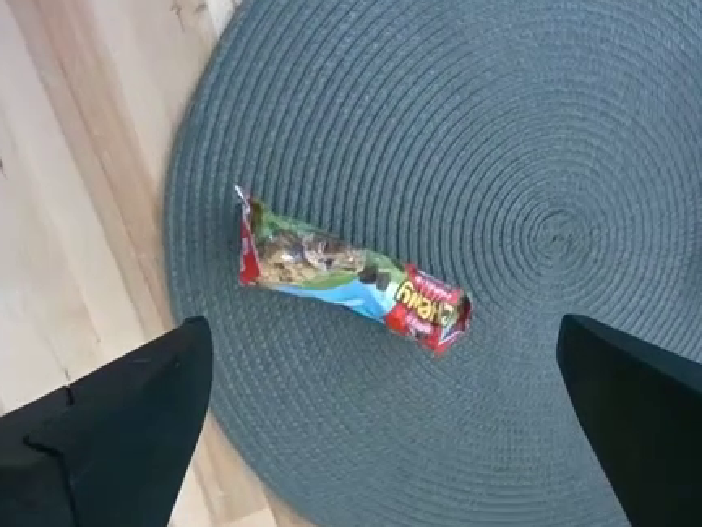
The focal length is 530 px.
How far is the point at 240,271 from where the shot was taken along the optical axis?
0.696 feet

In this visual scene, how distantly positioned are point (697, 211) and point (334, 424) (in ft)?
0.74

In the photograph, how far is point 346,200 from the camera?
0.792 feet

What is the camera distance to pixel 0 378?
22.0 cm

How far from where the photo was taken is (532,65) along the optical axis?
0.25 meters

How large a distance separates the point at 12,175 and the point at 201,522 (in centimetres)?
17.5

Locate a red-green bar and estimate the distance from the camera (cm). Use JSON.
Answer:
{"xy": [351, 271], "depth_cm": 21.9}

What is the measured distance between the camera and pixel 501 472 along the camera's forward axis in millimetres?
282

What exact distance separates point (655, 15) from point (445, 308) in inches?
7.24

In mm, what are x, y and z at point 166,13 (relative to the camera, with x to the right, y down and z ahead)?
(-75, -102, 213)

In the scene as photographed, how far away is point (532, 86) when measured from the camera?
0.828 feet

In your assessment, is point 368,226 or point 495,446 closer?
point 368,226

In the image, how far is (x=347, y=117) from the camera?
23.4 cm

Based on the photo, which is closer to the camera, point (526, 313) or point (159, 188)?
point (159, 188)

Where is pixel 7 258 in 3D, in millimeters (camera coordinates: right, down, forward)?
(-140, -2, 214)

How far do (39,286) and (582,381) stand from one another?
0.685 feet

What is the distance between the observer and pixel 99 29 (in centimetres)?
20.8

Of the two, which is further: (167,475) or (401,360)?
(401,360)
